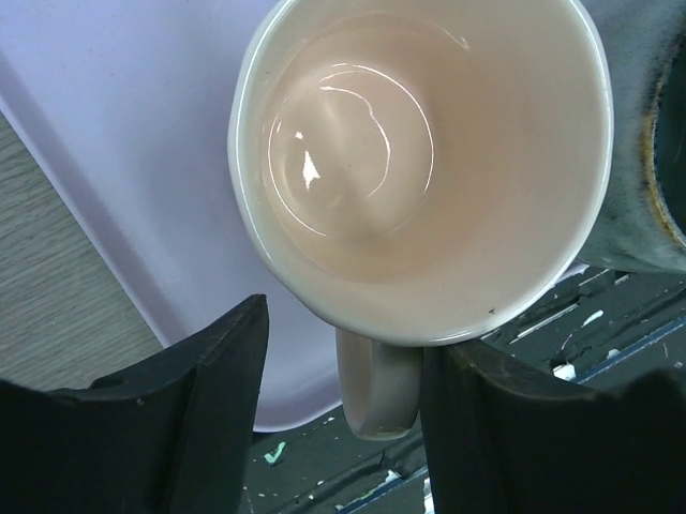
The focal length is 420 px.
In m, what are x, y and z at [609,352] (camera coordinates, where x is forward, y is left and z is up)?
(0.226, -0.145, -0.051)

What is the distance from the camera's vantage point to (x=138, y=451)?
58 millimetres

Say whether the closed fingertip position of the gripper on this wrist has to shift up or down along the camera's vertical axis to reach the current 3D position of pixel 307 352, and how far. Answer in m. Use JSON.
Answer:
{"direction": "down", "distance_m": 0.025}

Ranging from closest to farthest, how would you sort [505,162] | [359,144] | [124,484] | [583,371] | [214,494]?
1. [124,484]
2. [214,494]
3. [505,162]
4. [359,144]
5. [583,371]

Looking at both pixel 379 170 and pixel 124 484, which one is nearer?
pixel 124 484

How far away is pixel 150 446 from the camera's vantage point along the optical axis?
0.061 m

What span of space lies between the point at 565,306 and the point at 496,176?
130 millimetres

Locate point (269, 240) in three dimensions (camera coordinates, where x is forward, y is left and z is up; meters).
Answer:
(0.086, 0.015, 0.004)

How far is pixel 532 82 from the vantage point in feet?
0.345

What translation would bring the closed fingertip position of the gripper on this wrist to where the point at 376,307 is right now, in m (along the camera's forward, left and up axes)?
(-0.050, -0.010, 0.005)

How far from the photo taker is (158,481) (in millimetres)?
68

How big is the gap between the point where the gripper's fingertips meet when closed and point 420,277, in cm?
4.5

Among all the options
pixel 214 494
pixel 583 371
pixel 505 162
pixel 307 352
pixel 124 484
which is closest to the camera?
pixel 124 484

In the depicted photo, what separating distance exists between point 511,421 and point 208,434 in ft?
0.196

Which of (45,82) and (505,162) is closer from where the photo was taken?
(505,162)

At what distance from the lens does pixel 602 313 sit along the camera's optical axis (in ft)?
0.722

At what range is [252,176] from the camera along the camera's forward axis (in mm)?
84

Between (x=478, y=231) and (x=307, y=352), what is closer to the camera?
(x=478, y=231)

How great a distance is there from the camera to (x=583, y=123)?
99 millimetres

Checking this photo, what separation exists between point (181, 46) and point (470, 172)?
0.113 metres

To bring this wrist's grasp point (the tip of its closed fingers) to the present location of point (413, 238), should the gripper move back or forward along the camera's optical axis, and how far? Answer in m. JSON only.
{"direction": "back", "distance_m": 0.021}

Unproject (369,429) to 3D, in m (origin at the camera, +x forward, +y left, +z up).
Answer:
(0.121, -0.008, -0.050)

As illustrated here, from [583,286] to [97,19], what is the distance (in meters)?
0.241

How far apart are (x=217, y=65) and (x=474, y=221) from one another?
11.0 centimetres

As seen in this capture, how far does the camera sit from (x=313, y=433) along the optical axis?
201 millimetres

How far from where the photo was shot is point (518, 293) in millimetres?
98

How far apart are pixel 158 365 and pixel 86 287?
0.103m
